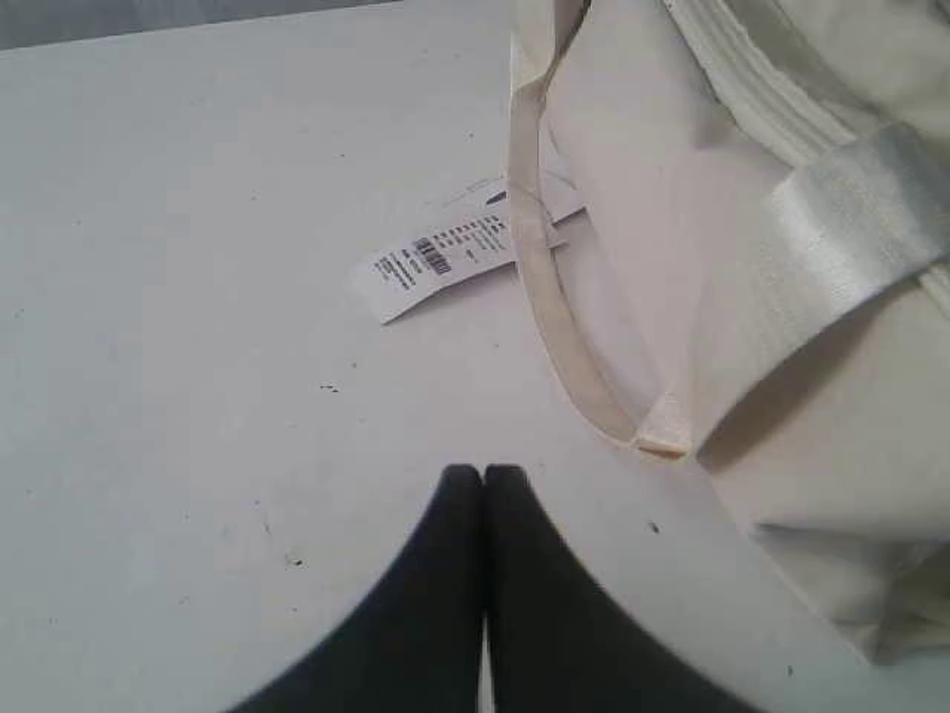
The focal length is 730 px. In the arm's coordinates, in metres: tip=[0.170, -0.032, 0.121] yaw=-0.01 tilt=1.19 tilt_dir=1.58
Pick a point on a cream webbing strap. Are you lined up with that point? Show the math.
Cream webbing strap: at (555, 312)
Spot straight below the gripper: below the image
Gap right in the image ≈ 0.030 m
Gap up in the image ≈ 0.179 m
Image right, in the arm's axes = (cos(yaw), sin(yaw)) = (cos(-0.01), sin(-0.01)) = (1.000, -0.010)
Image up, in the arm's axes = (-sin(yaw), cos(yaw)) = (0.010, 1.000)
Move = gap right × image right + gap up × image up = 0.030 × (1.000, -0.010) + 0.179 × (0.010, 1.000) = (0.032, 0.179) m
New position = tip + move = (0.170, -0.032) + (0.032, 0.179) = (0.202, 0.147) m
Distance to move = √(0.032² + 0.179²) = 0.182 m
Lined up (within 0.02 m)? 0.182 ≥ 0.02, so no
